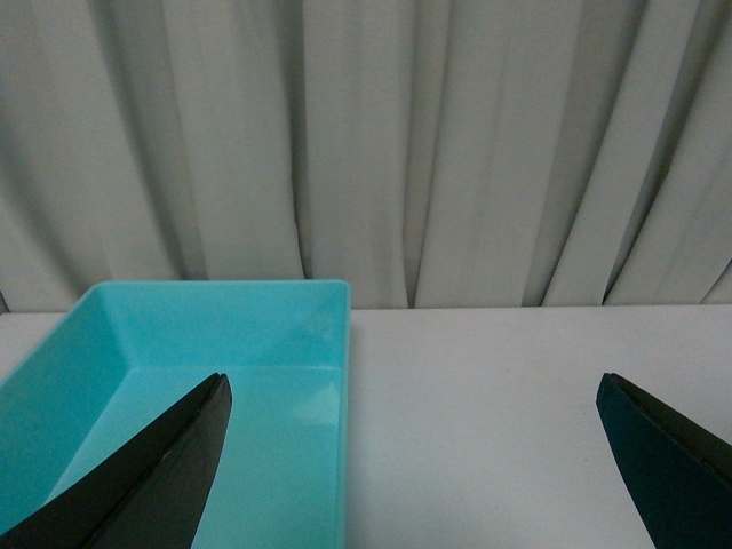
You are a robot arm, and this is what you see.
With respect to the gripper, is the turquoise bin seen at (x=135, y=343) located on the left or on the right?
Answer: left
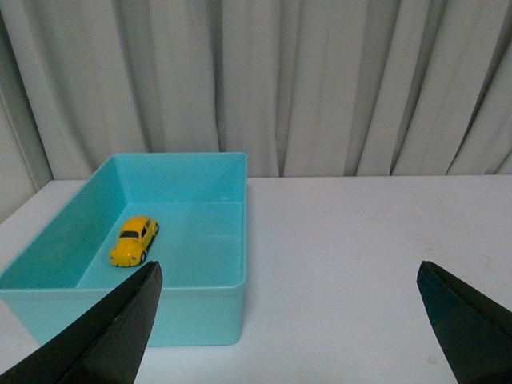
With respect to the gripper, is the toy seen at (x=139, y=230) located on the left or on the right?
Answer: left
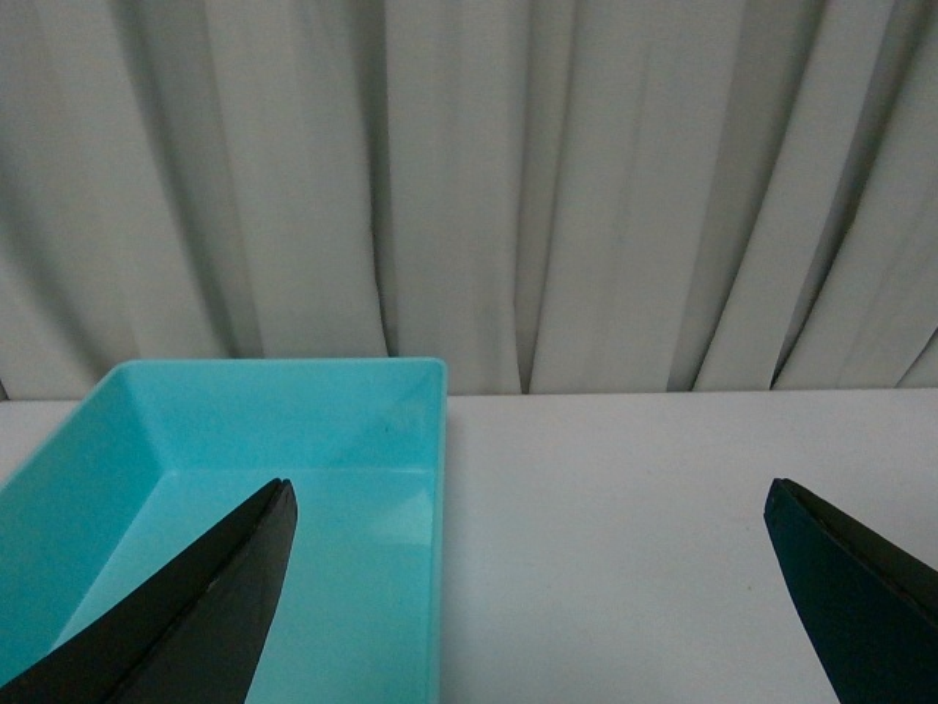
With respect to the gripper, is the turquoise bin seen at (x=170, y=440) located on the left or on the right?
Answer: left
